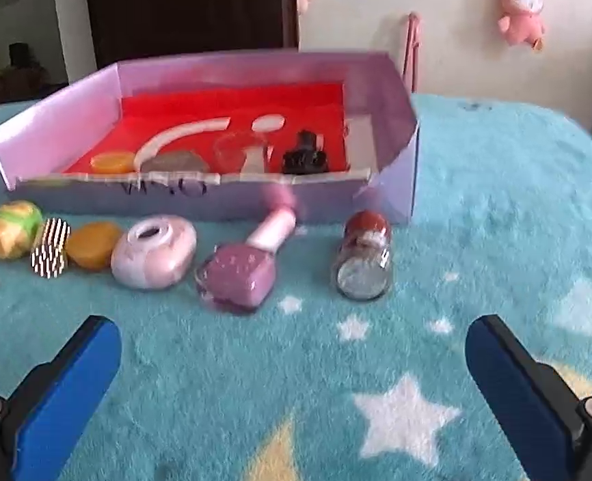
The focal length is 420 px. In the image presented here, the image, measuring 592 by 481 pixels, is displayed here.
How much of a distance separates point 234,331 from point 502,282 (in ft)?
0.47

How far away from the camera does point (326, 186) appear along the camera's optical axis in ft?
0.78

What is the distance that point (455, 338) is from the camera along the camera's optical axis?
0.600 ft

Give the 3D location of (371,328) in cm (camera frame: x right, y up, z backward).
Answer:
(3.6, -4.2, -19.3)

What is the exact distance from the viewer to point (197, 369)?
17.7 cm

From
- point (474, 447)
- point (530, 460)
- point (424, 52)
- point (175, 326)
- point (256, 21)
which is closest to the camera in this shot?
point (530, 460)

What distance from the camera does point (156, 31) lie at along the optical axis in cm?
113.4

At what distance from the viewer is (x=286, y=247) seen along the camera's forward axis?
0.811 feet

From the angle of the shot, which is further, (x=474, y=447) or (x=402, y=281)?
(x=402, y=281)

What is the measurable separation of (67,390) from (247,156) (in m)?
0.29

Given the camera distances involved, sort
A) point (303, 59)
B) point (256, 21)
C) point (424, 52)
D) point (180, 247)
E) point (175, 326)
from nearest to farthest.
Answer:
point (175, 326) < point (180, 247) < point (303, 59) < point (256, 21) < point (424, 52)

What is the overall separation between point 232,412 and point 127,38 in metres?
1.39

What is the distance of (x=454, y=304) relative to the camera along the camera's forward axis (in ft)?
0.66

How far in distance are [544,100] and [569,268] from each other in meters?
1.35

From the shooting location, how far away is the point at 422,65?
4.093 feet

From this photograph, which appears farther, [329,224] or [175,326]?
[329,224]

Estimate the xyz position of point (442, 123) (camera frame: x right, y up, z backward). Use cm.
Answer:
(15.3, 11.9, -40.4)

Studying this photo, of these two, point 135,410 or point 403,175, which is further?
point 403,175

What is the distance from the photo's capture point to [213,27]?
3.433ft

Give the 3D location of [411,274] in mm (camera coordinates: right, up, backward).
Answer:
(63, -19, -223)

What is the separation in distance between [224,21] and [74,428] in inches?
45.14

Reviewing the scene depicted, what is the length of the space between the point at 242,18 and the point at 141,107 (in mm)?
708

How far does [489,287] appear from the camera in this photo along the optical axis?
207mm
